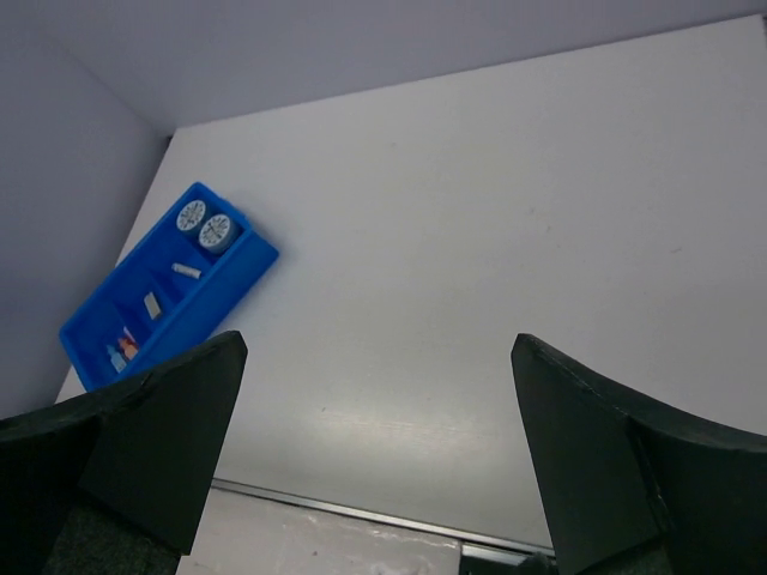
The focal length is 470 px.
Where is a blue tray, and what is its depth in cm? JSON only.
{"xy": [193, 304], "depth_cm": 70.3}
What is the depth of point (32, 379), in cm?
84.0
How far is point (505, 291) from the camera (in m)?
0.599
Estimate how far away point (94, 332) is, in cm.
81.2
